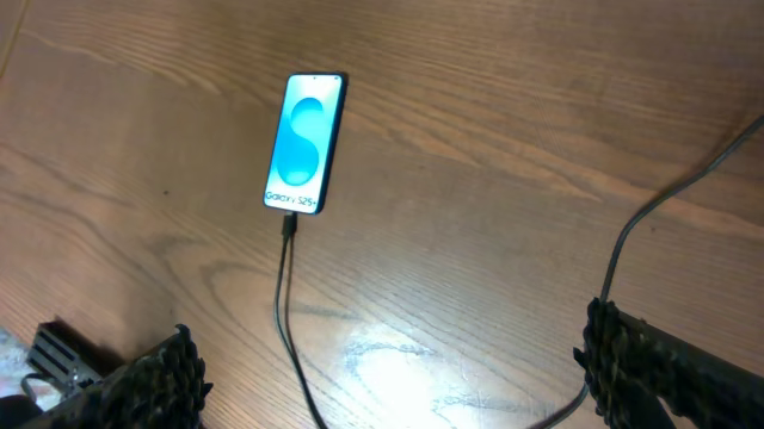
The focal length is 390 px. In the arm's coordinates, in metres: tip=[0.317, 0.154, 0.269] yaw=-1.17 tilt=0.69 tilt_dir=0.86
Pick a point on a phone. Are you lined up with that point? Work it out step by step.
Phone: pixel (314, 94)
Where the gripper would land if lowered vertically: (483, 303)
Offset right in the image ≈ -0.172 m
Offset up in the image ≈ 0.224 m
Image right, in the arm's axes = (cos(yaw), sin(yaw)) = (cos(-1.17), sin(-1.17)) = (0.390, -0.921)
Image up, in the arm's axes = (-sin(yaw), cos(yaw)) = (0.921, 0.390)
Move = offset right × image right + offset up × image up = -0.172 × (0.390, -0.921) + 0.224 × (0.921, 0.390) = (0.139, 0.246) m
Target = tip + move = (0.317, 0.154) + (0.139, 0.246) = (0.456, 0.400) m
Distance to move = √(0.139² + 0.246²) = 0.283 m
Lined up (within 0.02 m)? 0.283 ≥ 0.02, so no
